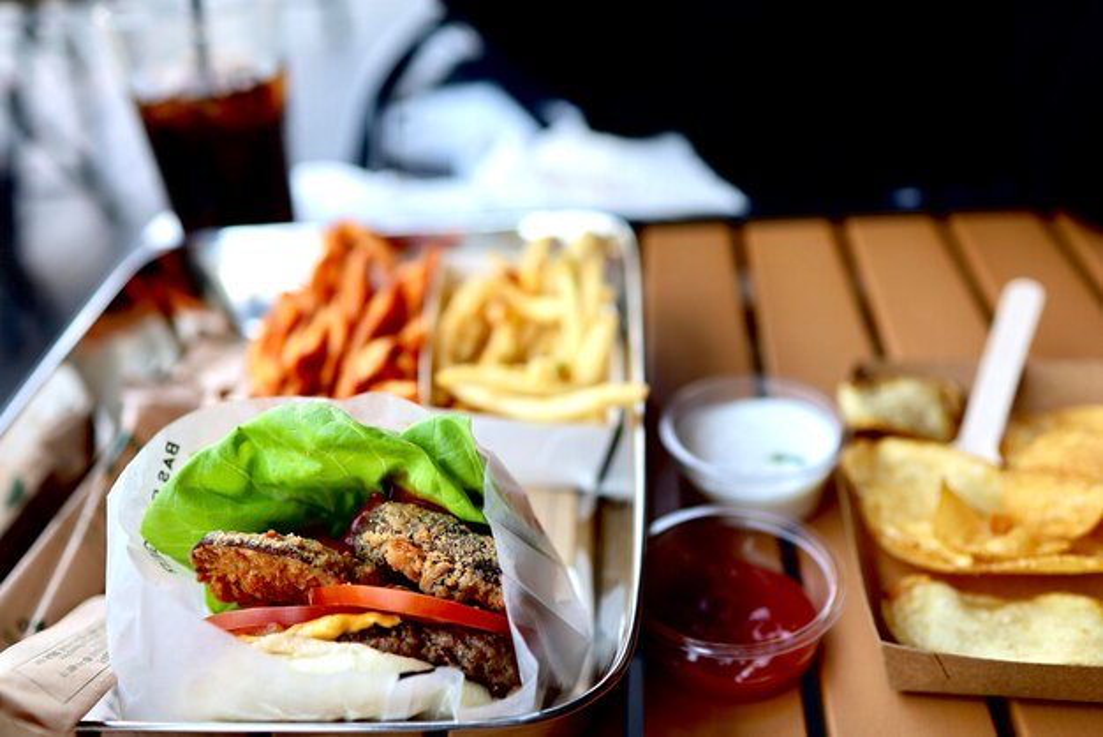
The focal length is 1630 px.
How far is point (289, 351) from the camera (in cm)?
70.1
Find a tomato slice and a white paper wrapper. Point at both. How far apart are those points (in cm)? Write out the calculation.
Tomato slice: pixel (409, 605), depth ≈ 50.7 cm
White paper wrapper: pixel (277, 686), depth ≈ 49.3 cm
Offset in the image plane ≈ 4.5 cm
Depth offset = 50.7 - 49.3 = 1.4 cm
Distance = √(offset in the image plane² + depth offset²) = √(4.5² + 1.4²) = 4.7 cm
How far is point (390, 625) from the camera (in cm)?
50.8
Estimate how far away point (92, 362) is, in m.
0.739
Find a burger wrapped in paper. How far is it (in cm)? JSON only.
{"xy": [333, 572], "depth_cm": 51.0}
